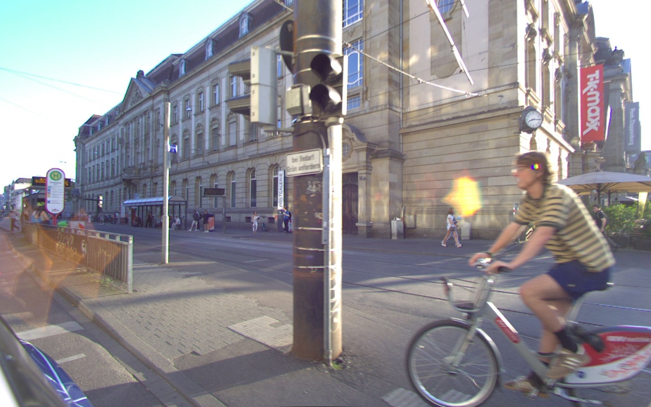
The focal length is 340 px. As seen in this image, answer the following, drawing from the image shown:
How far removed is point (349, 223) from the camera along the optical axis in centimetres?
2172

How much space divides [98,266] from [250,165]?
2346 centimetres

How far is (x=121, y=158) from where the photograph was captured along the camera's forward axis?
55.8 meters

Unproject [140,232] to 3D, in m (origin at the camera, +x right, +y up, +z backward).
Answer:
(-16.92, -2.75, -31.83)

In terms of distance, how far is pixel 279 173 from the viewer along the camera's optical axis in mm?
26431

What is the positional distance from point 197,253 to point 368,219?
1005cm

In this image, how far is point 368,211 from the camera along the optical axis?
20.1 metres

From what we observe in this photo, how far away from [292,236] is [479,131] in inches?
534

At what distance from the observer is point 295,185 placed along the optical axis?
2626 centimetres

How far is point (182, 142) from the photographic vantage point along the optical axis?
40.4m

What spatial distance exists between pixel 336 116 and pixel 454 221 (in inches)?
504

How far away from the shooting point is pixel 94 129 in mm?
74905

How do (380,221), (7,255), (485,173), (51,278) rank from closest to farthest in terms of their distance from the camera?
1. (51,278)
2. (7,255)
3. (485,173)
4. (380,221)

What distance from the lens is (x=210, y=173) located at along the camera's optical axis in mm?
35225

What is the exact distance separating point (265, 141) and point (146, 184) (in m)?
25.6

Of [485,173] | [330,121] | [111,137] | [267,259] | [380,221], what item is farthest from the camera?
[111,137]

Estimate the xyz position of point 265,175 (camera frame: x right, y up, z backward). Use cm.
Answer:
(-459, 224, -2860)

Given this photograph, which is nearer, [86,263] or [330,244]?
[86,263]

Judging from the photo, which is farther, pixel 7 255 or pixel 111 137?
pixel 111 137

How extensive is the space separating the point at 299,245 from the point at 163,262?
764 centimetres

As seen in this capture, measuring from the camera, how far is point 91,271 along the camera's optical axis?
24.1 feet

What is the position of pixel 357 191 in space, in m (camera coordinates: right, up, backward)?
(2.37, 0.70, -21.55)
